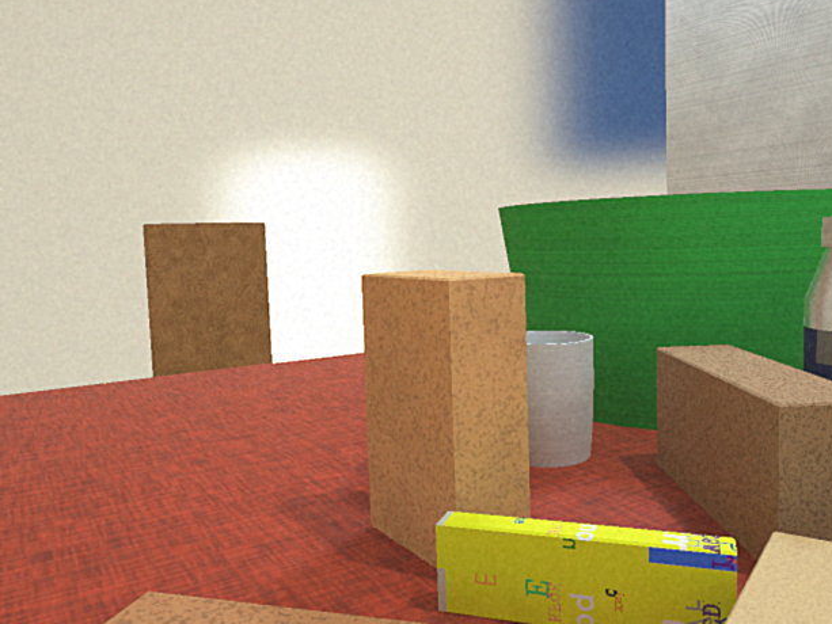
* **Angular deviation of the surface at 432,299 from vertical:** 0°
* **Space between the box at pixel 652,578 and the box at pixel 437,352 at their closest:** 0.9 cm
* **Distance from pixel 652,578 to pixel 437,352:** 9.5 cm
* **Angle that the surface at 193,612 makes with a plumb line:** 90°
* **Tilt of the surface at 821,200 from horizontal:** 81°
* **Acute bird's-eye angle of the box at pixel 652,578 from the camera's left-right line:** 20°
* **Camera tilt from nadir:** 84°
